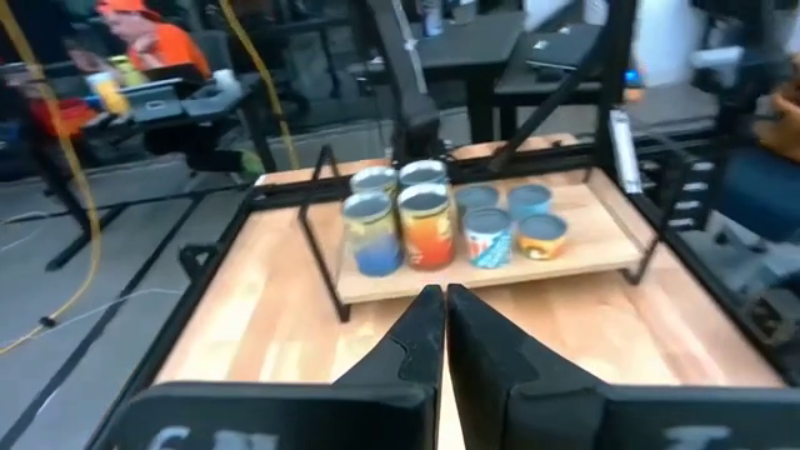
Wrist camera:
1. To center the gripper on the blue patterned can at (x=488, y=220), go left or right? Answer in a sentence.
The side of the gripper that the blue patterned can at (x=488, y=220) is on is the right.
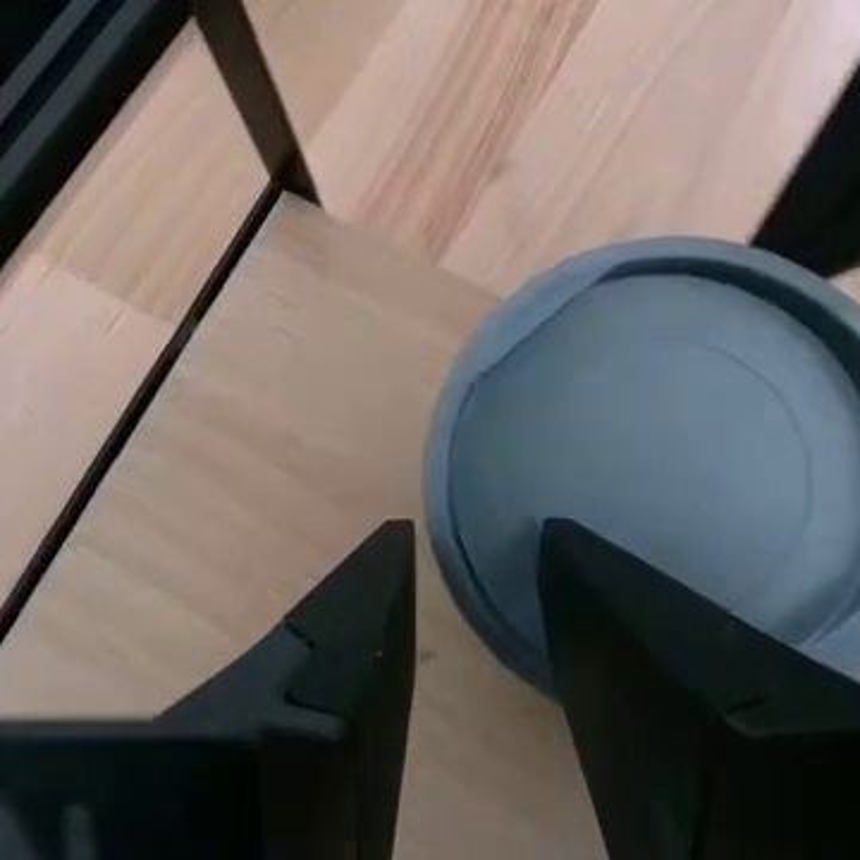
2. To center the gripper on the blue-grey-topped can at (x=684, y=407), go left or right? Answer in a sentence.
The side of the gripper that the blue-grey-topped can at (x=684, y=407) is on is the right.
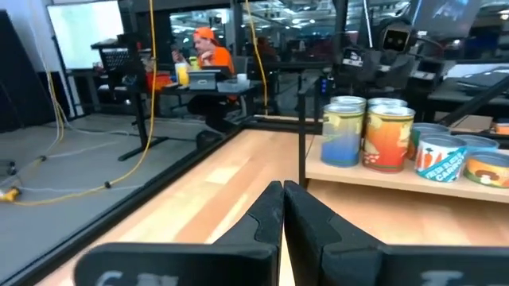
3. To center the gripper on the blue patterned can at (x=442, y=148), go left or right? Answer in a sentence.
The side of the gripper that the blue patterned can at (x=442, y=148) is on is the right.
